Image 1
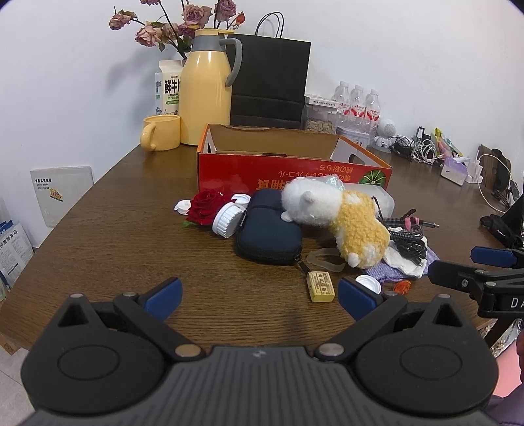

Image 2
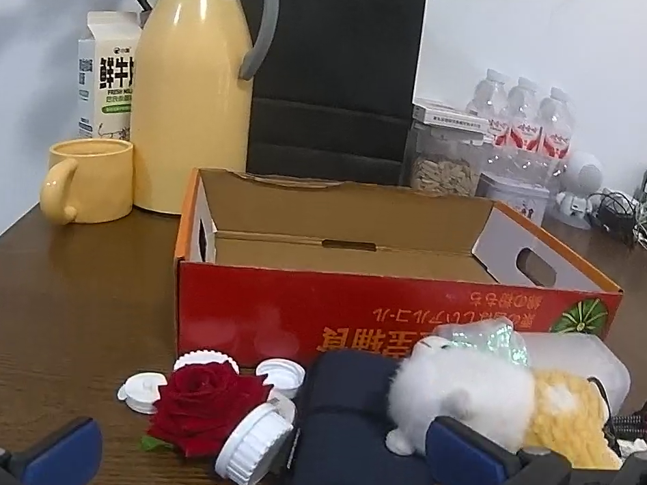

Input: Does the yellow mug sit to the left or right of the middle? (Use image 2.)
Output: left
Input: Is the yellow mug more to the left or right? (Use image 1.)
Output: left
